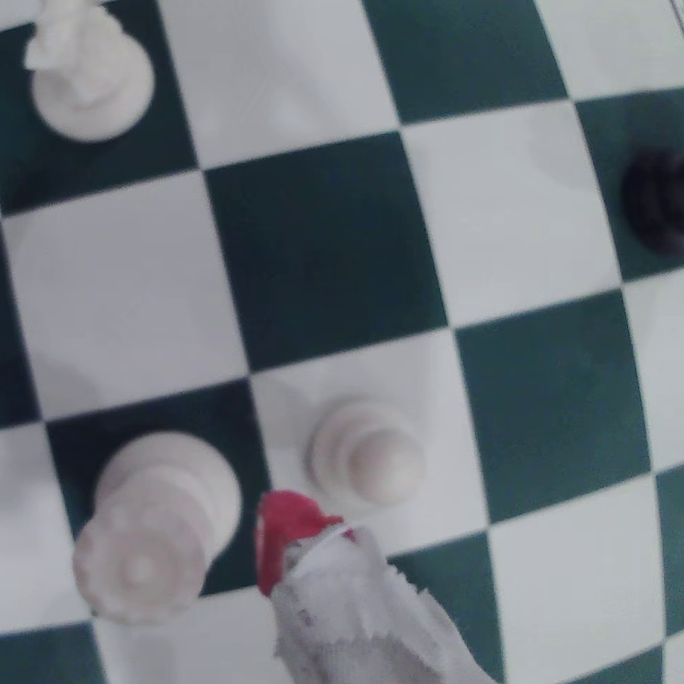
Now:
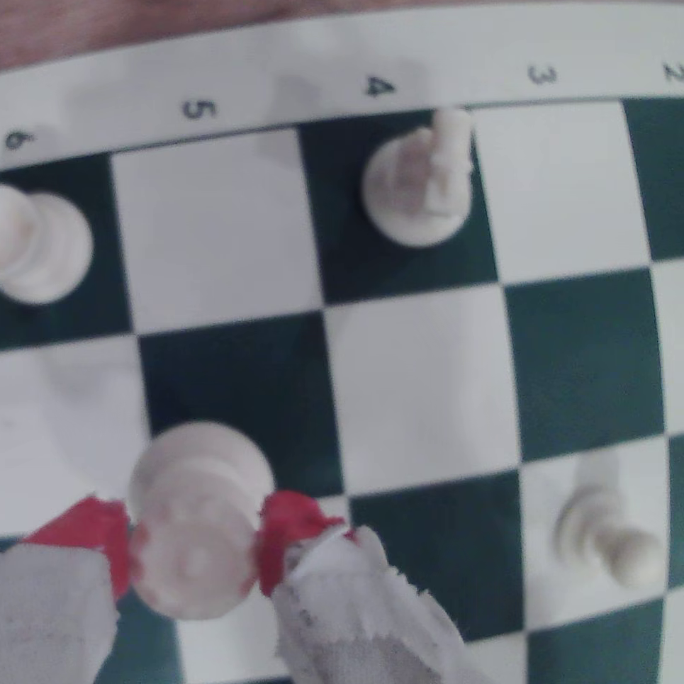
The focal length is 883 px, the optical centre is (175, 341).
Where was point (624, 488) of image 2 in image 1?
[399, 396]
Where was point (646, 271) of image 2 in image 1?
[394, 136]
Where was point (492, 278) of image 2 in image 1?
[191, 163]
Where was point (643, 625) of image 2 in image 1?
[463, 571]
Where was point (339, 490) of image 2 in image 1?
[35, 417]
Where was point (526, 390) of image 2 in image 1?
[245, 286]
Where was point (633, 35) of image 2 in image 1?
out of view
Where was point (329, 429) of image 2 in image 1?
[16, 349]
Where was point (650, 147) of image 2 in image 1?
[387, 2]
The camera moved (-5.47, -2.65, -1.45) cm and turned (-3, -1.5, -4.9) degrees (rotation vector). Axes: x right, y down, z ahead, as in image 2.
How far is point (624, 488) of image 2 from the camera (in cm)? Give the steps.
In image 1: (399, 396)
Lens distortion: too large to triangulate
Depth ≈ 16.5 cm
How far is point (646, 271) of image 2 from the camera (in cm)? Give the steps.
In image 1: (394, 136)
Lens distortion: too large to triangulate
Depth ≈ 16.4 cm
